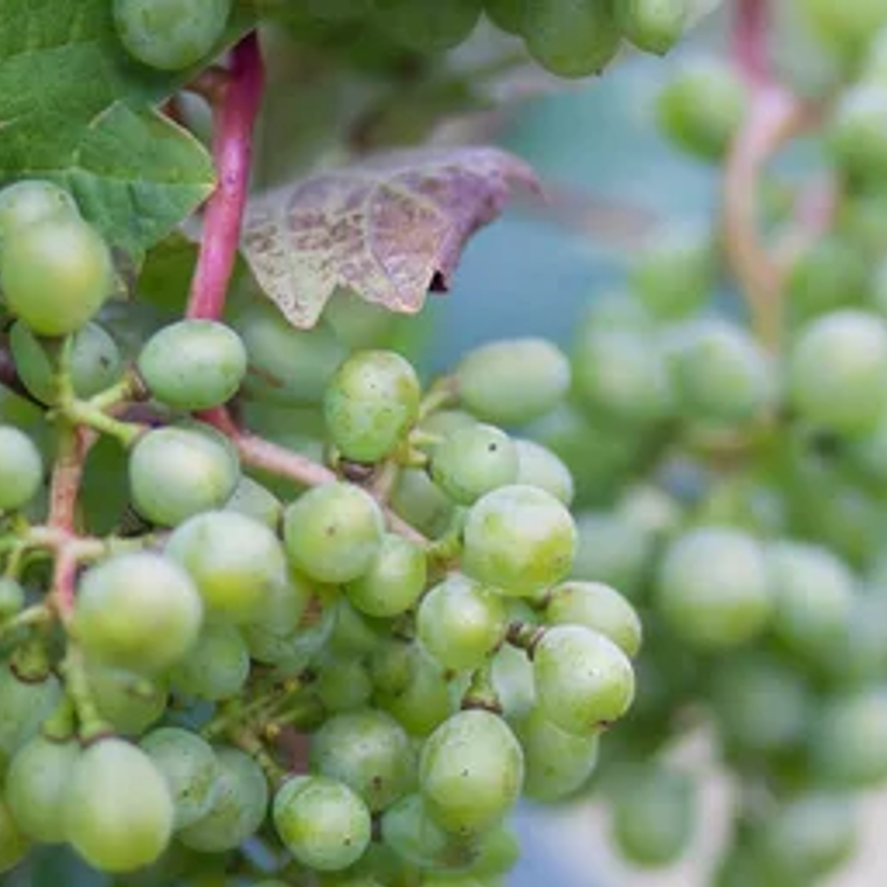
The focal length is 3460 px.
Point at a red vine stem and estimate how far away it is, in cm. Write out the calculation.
Location: (230, 178)
Edges: (206, 317), (251, 36)
Span in pixels = √((251 − 206)² + (317 − 36)²) = 285 px
Actual span ≈ 2.5 cm
Depth = focal length × actual span ÷ span in pixels = 3460 × 2.5 ÷ 285 = 30.4 cm
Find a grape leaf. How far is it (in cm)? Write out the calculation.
Location: (375, 226)
Edges: (251, 268), (531, 174)
Span in pixels = √((531 − 251)² + (268 − 174)²) = 295 px
Actual span ≈ 2.7 cm
Depth = focal length × actual span ÷ span in pixels = 3460 × 2.7 ÷ 295 = 31.7 cm
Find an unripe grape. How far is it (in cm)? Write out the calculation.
Location: (119, 809)
Edges: (109, 739), (126, 867)
Span in pixels = √((126 − 109)² + (867 − 739)²) = 129 px
Actual span ≈ 1.0 cm
Depth = focal length × actual span ÷ span in pixels = 3460 × 1.0 ÷ 129 = 26.8 cm
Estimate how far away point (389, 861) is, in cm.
31.2
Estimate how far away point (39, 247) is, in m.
0.289
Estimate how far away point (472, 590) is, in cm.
29.7
